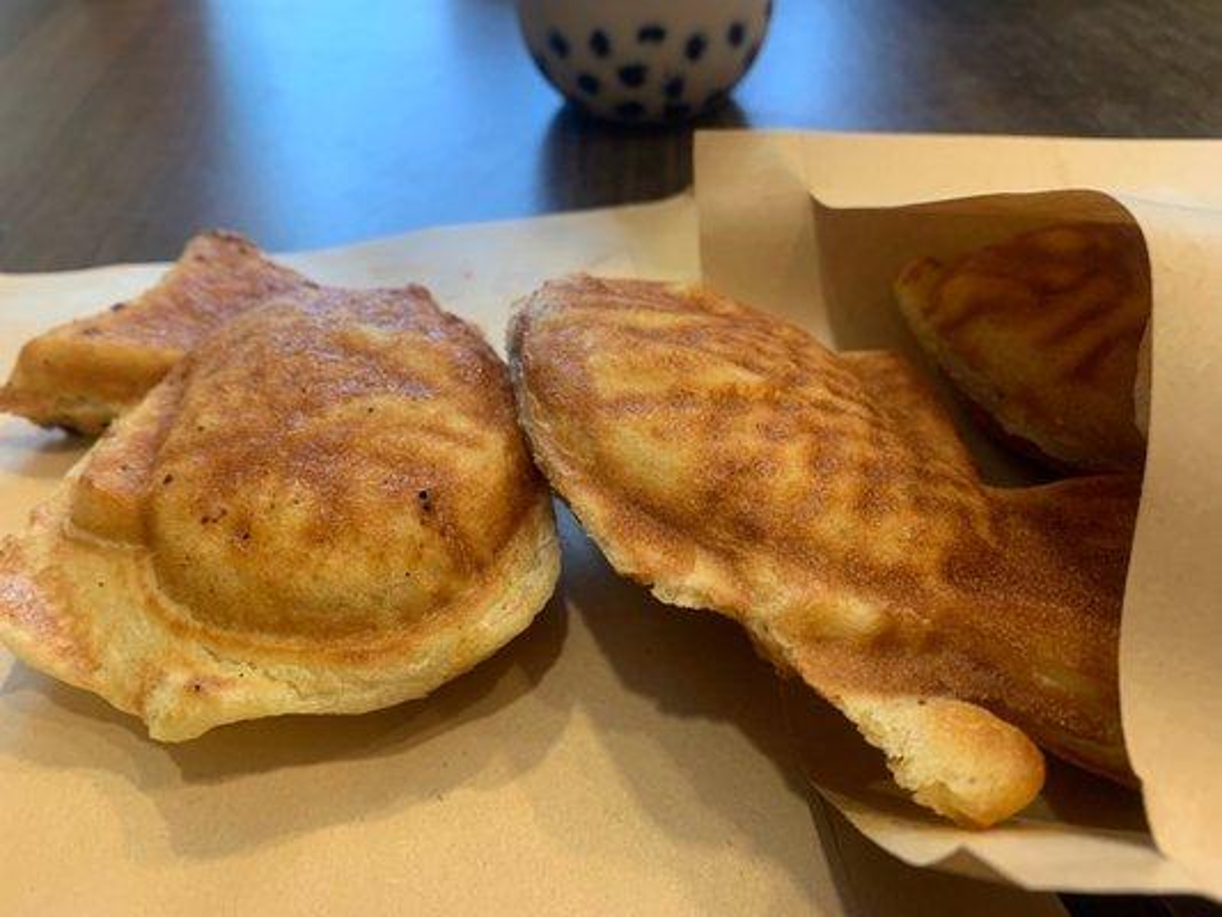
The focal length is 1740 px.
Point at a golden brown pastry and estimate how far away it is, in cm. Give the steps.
Position in the image: (835, 530)
Endpoints: (523, 310), (1124, 755)
Size in pixels = √((1124 - 523)² + (755 - 310)²) = 748 px
True size ≈ 12.5 cm
Distance from the camera = focal length · true size / size in pixels = 1740 · 12.5 / 748 = 29.1 cm
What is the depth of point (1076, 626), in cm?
28.8
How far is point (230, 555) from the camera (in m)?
0.29
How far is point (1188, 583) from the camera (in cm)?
26.8
